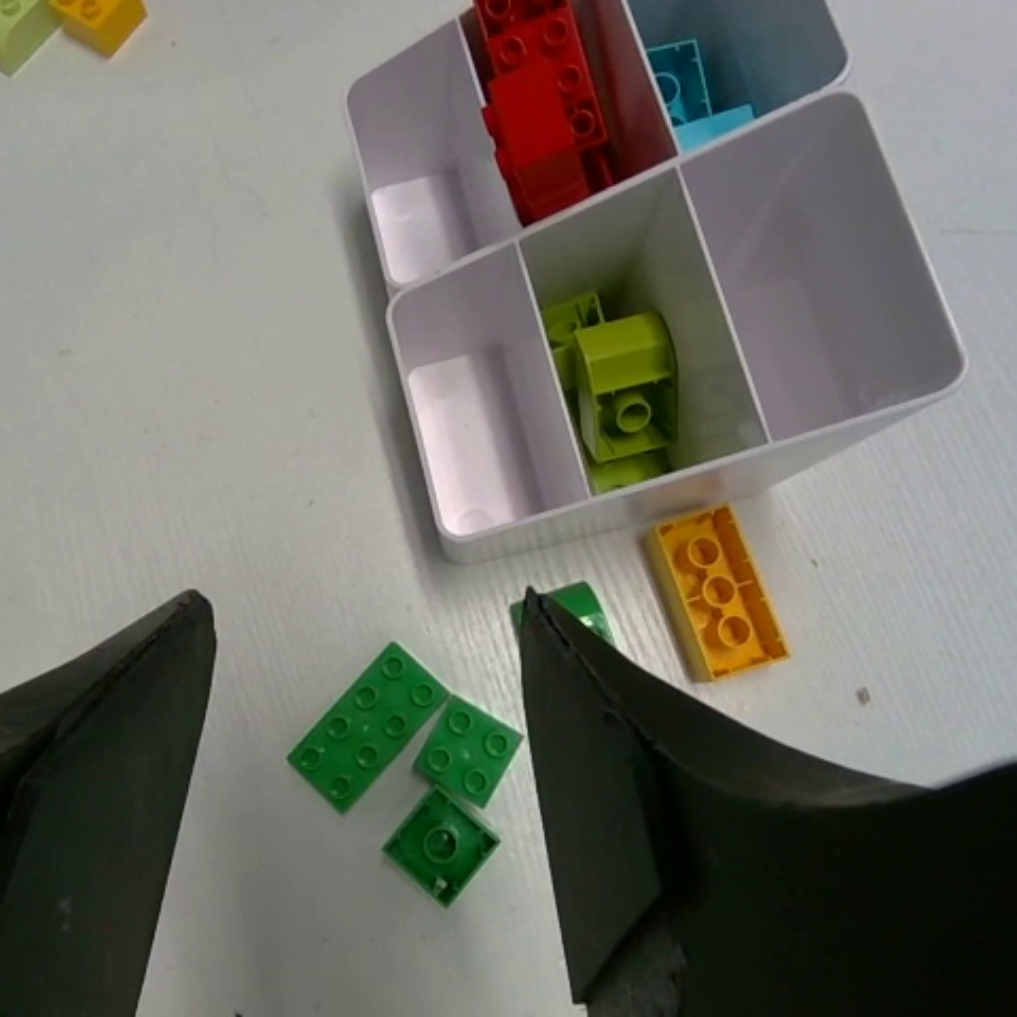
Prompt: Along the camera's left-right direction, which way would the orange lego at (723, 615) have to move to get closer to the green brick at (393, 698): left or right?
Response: Left

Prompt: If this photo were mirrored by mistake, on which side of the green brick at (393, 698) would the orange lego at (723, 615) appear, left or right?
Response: Left

